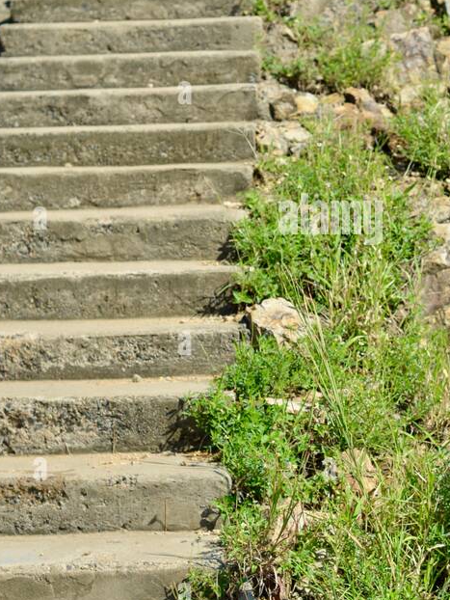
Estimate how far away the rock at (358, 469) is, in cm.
398.2
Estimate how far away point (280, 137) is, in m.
5.906
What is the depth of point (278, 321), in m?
4.727
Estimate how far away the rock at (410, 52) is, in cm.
656.2
